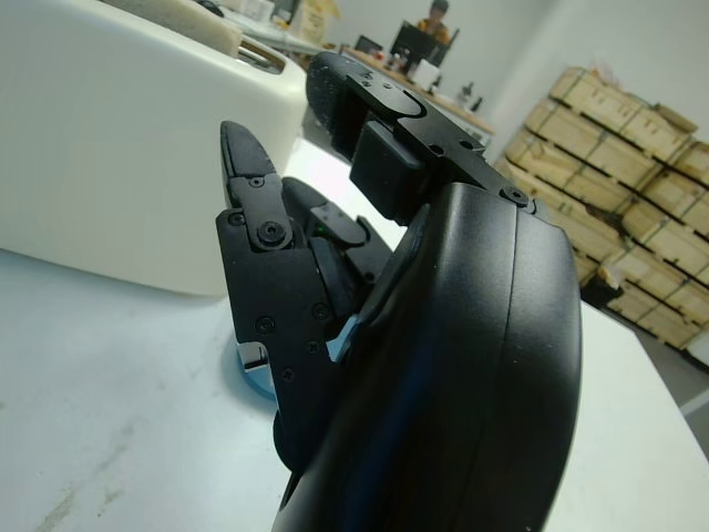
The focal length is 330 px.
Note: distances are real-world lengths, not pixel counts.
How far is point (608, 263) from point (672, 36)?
187.3 centimetres

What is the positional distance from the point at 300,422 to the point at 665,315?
3.940 metres

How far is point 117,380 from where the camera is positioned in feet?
0.617

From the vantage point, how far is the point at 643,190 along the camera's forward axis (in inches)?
110.30

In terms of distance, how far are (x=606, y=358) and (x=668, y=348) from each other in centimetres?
361.9

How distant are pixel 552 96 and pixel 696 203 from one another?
1385mm

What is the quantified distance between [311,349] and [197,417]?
0.159 metres

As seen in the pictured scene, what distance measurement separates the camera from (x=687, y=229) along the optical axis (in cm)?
247.9

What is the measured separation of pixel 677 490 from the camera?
33.1 cm

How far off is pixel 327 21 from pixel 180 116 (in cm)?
216.6

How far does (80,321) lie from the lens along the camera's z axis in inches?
7.97

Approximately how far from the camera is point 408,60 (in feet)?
11.228

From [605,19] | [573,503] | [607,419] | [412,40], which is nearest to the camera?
[573,503]

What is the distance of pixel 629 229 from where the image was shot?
2.772 metres

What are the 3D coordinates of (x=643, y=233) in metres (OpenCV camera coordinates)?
(2.414, -0.214, 2.632)

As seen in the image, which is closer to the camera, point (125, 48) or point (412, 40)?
point (125, 48)

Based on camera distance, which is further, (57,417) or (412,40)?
(412,40)

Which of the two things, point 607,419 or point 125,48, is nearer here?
point 125,48

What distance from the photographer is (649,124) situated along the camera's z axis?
259.6cm

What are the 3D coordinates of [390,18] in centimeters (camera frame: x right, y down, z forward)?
(53.5, -267.2, 366.2)

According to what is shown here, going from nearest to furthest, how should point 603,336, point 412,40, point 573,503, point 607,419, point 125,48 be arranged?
1. point 125,48
2. point 573,503
3. point 607,419
4. point 603,336
5. point 412,40

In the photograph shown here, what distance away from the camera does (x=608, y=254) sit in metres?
2.789

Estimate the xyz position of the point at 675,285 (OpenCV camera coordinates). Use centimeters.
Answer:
(274.3, 20.9, 267.8)
